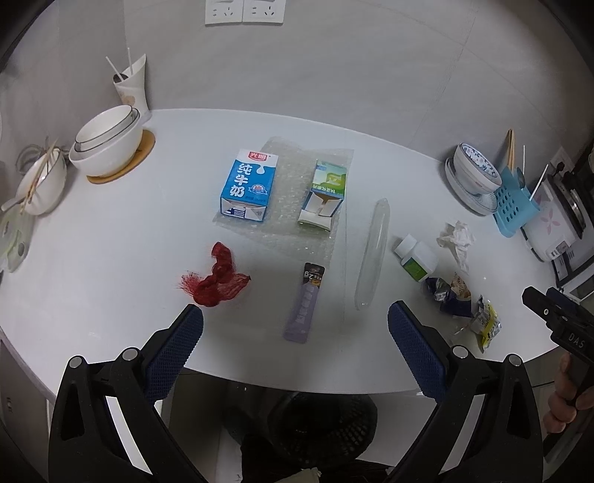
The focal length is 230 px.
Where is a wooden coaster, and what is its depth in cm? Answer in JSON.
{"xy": [146, 148], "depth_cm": 38.9}
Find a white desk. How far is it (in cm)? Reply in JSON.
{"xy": [111, 242], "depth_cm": 27.9}
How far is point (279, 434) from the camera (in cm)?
43.3
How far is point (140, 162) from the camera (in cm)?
37.0
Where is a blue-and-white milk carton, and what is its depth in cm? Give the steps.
Location: (249, 186)
Opposite edges: (226, 179), (271, 190)
Apparent size = √((271 − 226)² + (190 − 179)²) = 46 px
Real size ≈ 6.5 cm
Distance from the camera = focal length × real size ÷ apparent size = 230 × 6.5 ÷ 46 = 32.5 cm
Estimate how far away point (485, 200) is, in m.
0.46
